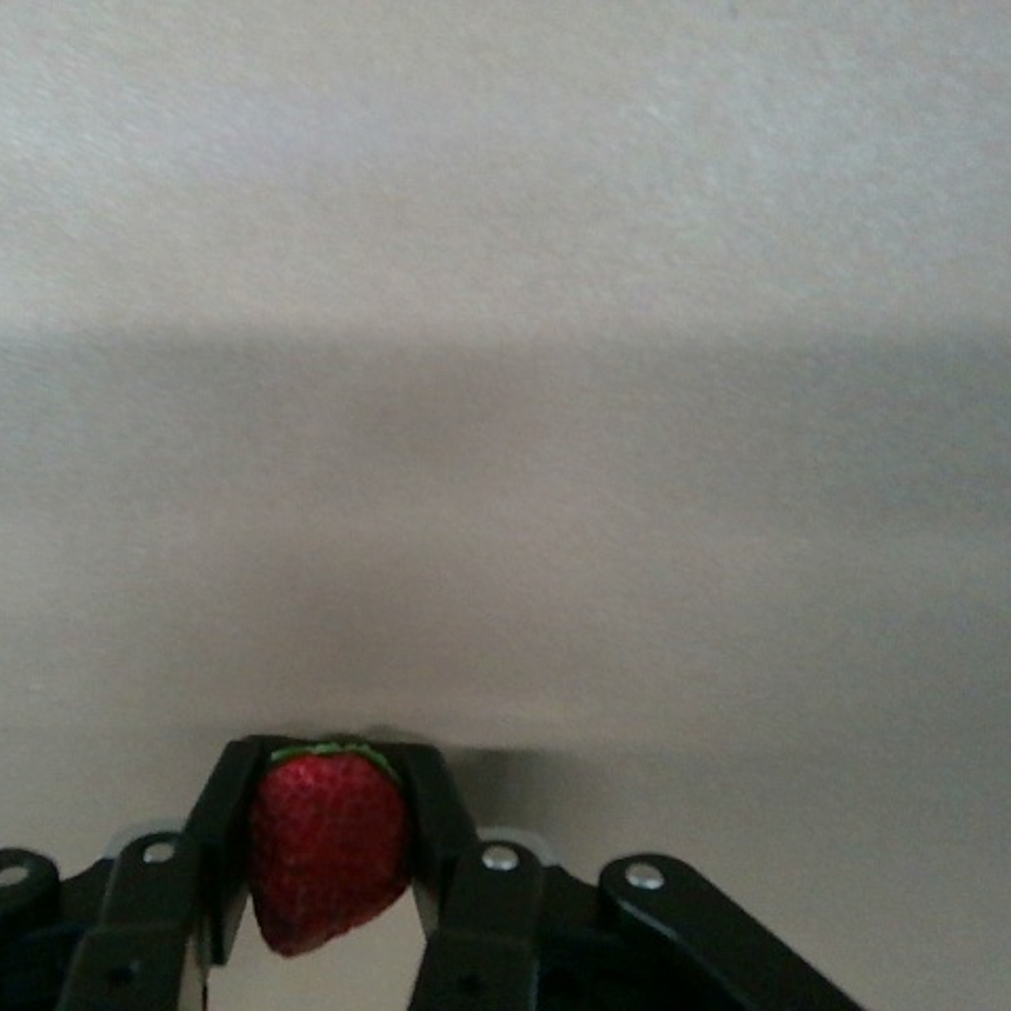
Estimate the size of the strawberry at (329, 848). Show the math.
Actual size ≈ 3.1 cm
Edge pixels: (329, 744), (329, 938)
Apparent size = 938 − 744 = 194 px
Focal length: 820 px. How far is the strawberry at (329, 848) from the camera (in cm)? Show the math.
Depth = focal length × actual size ÷ apparent size = 820 × 3.1 ÷ 194 = 13.1 cm
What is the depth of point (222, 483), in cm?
14.3
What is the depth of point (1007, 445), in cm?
12.8
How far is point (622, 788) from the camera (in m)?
0.15
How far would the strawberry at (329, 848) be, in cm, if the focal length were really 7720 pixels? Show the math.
Depth = focal length × actual size ÷ apparent size = 7720 × 3.1 ÷ 194 = 123.4 cm
